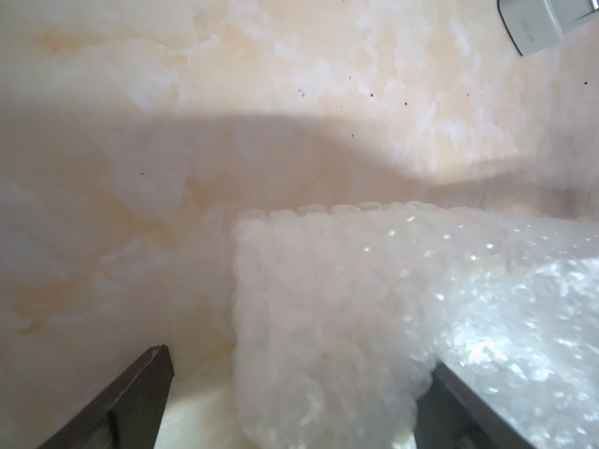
**Question:** Need depth of the point at (394, 184) from the camera. Measure in cm.
**Answer:** 15.5 cm

**Question:** which of the point at (196, 90) and the point at (556, 202) does the camera see from farther away
**Answer:** the point at (556, 202)

**Question:** Range to the point at (404, 411) (cm)?
**Answer:** 8.4 cm

**Question:** Going by depth from the camera, is the point at (147, 235) the nearer one relative to the point at (478, 180)? Answer yes or no.
**Answer:** yes

**Question:** distance from camera to the point at (265, 170) (cm)?
**Answer:** 11.3 cm

**Question:** What is the distance between the point at (556, 202) and the point at (394, 184), measured point to point (cm)?
**Answer:** 21.7 cm

